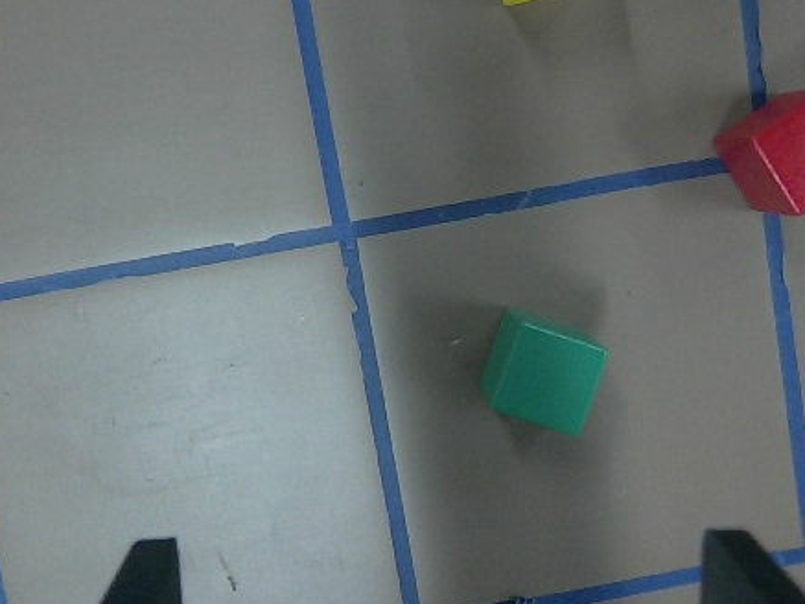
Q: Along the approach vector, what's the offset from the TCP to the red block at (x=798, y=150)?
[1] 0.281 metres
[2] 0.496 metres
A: 1
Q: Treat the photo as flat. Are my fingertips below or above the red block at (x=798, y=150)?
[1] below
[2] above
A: 1
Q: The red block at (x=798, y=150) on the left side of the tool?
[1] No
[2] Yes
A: 1
